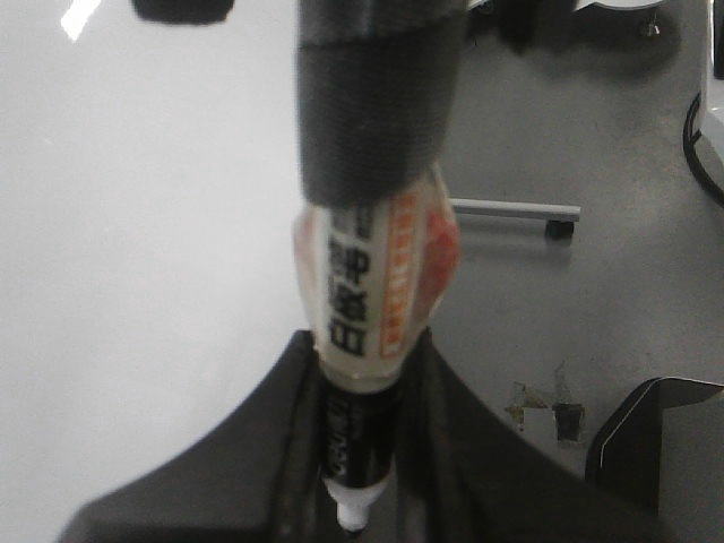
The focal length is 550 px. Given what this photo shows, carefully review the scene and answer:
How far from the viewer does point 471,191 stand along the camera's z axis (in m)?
1.279

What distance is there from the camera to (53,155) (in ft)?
1.067

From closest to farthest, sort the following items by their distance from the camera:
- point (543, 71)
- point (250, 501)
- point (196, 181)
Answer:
1. point (250, 501)
2. point (196, 181)
3. point (543, 71)

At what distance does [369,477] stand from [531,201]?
117.3 centimetres

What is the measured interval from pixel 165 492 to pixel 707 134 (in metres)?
0.429

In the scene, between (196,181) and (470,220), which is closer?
(196,181)

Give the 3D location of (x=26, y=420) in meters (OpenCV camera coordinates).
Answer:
(-0.179, 0.093, 0.298)

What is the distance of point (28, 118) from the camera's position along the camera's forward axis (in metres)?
0.322

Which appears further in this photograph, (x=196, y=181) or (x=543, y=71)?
(x=543, y=71)

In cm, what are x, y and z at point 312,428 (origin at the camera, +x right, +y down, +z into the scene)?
(-0.8, 3.0, 9.1)

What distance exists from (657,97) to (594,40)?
0.237 meters

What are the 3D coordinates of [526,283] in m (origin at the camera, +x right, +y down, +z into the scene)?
(0.331, 0.075, 1.123)

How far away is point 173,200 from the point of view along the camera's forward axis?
353 millimetres

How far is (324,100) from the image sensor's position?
0.070 metres

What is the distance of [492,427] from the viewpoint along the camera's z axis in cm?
8.6

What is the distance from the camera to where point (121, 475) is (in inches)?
12.54

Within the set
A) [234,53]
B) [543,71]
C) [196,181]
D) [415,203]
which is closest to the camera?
[415,203]

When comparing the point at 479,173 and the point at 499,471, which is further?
the point at 479,173

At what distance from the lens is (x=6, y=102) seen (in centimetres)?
31.8

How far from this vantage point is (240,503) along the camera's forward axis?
0.061 meters

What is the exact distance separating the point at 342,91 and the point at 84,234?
303 mm

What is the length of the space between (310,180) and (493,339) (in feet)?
3.473

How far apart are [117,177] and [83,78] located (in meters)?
0.063
